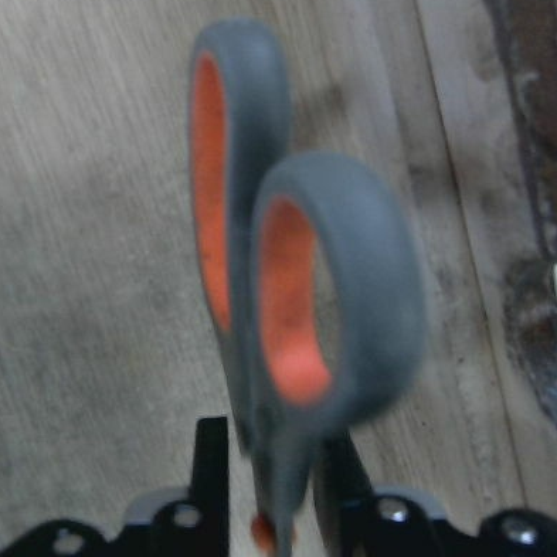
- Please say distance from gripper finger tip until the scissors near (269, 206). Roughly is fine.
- About 8 cm
